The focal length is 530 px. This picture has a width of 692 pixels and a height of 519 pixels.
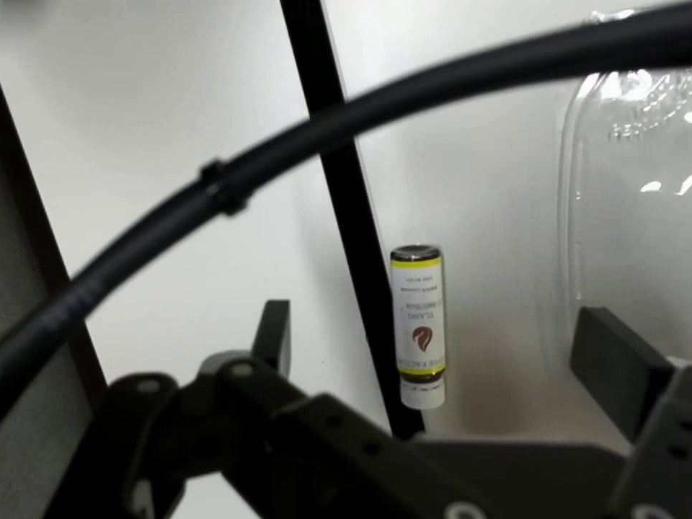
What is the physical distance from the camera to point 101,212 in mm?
282

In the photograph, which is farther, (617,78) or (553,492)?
(617,78)

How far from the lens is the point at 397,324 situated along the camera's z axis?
0.25m

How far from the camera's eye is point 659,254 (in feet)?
0.82

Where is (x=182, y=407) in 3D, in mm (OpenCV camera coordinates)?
(-34, 31, 109)

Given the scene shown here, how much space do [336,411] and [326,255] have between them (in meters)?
0.18

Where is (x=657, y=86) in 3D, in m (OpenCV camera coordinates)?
(0.137, -0.076, 0.235)

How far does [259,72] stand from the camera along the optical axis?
0.26 m

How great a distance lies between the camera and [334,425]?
9.0 centimetres

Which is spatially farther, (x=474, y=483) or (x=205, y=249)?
(x=205, y=249)

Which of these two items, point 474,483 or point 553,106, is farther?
point 553,106

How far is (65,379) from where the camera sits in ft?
1.02

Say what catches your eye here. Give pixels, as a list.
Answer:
- black cable (462, 87)

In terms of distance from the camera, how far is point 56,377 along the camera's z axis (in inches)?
12.04

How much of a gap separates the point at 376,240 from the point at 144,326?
0.14 meters

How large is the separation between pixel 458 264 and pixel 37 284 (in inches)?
9.32

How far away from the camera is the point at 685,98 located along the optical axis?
0.772 ft

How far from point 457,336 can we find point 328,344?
6.7cm
